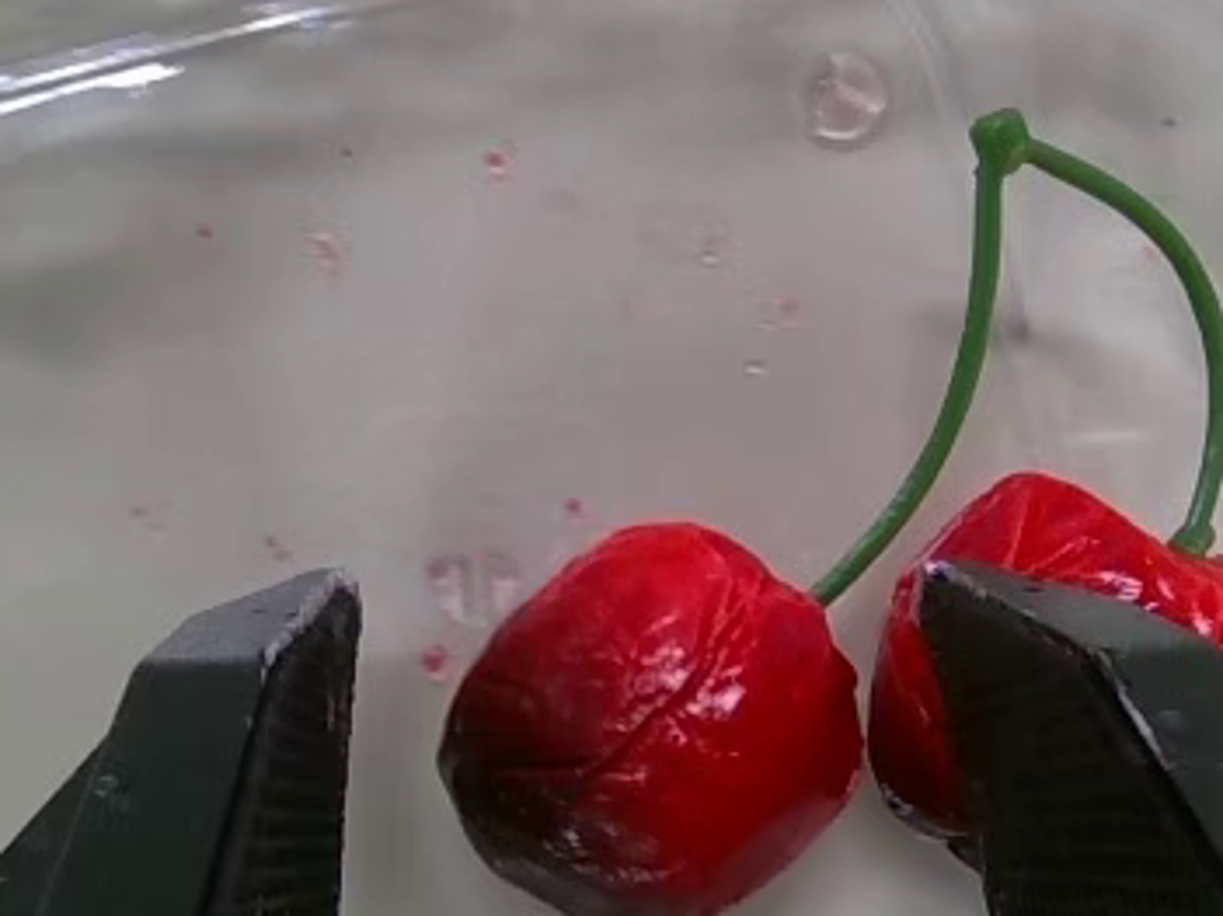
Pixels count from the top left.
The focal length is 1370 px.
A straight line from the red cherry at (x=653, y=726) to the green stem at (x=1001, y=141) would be 0.061 m long.
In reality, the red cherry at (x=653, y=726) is 0.032 m wide.
